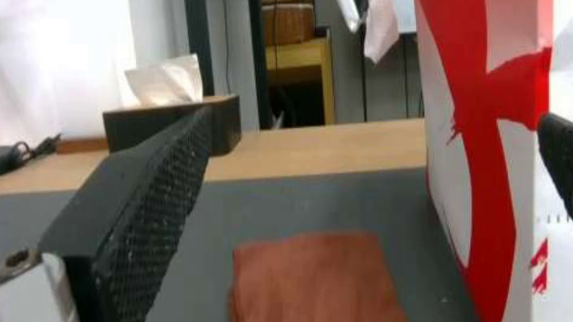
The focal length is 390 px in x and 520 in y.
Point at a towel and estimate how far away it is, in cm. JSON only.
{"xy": [319, 299], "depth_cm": 27.1}
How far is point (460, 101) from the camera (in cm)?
25.3
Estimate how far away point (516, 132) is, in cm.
19.1
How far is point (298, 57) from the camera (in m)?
2.301
